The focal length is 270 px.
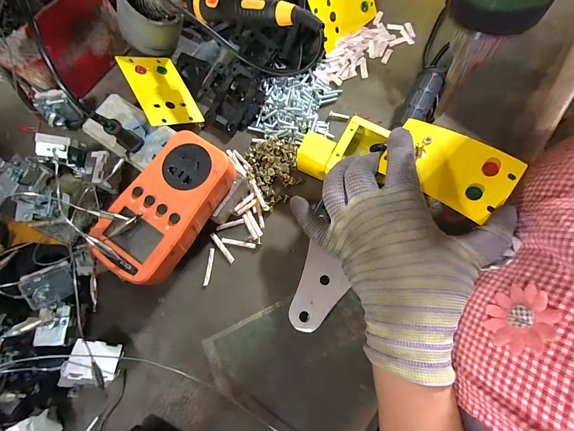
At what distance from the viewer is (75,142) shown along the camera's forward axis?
0.296m

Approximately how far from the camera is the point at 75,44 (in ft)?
1.000

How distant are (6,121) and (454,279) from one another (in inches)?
21.44

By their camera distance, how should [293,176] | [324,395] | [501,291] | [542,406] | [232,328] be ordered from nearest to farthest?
[542,406] < [501,291] < [324,395] < [232,328] < [293,176]

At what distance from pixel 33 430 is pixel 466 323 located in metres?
0.340

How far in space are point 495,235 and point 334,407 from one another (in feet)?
0.610

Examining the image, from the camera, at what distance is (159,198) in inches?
8.88

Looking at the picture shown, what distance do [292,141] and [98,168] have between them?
201 millimetres

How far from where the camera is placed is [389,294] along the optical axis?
0.187 metres

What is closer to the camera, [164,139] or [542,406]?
[542,406]

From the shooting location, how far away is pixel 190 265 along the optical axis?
27.7 cm

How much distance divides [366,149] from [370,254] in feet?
0.462

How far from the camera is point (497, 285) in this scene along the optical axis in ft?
0.597

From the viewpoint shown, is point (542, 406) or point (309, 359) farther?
point (309, 359)

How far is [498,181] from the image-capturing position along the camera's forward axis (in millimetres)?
205

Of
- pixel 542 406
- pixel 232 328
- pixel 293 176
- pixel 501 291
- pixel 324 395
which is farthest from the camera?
pixel 293 176

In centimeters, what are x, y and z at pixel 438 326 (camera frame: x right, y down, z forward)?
(9.7, 7.1, 17.4)

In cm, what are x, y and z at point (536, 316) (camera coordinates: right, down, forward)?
(13.7, 5.5, 15.0)

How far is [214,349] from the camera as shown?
25.3cm

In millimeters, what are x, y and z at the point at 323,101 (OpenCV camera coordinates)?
(42, -132, 318)

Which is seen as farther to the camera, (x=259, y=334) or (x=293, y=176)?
(x=293, y=176)

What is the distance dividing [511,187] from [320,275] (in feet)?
0.530

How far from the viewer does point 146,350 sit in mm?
252
